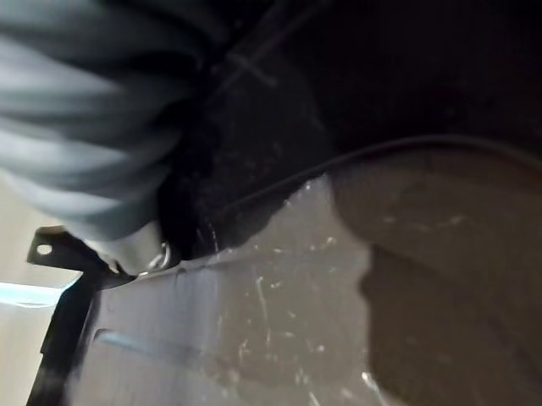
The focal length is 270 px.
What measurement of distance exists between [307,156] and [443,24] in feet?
0.118

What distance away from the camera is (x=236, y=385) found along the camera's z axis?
0.284 feet

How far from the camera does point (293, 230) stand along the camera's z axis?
0.258 feet

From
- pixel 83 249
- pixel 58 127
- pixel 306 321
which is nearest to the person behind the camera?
pixel 58 127

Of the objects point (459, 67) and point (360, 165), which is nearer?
point (459, 67)

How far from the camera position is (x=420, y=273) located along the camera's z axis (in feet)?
0.290

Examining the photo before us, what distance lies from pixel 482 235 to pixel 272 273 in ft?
0.171

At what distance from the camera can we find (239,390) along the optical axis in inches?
3.39

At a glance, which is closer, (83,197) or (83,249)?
(83,197)

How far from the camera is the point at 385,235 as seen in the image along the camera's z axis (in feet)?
0.252

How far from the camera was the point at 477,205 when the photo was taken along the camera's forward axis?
0.222ft

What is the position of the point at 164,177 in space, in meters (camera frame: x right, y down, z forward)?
(-0.023, -0.010, 0.066)

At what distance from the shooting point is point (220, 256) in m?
0.091

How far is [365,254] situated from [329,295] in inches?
0.62

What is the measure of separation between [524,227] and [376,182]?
3.5cm

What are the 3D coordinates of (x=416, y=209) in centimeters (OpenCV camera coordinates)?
(5.0, -0.2, 8.6)

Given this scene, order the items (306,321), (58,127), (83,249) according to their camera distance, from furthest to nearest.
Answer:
(83,249)
(306,321)
(58,127)

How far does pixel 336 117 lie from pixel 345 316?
47mm

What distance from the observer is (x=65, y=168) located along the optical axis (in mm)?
52

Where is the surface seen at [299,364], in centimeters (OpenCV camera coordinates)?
(1.0, 3.7, 6.6)

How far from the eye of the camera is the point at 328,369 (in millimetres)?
61
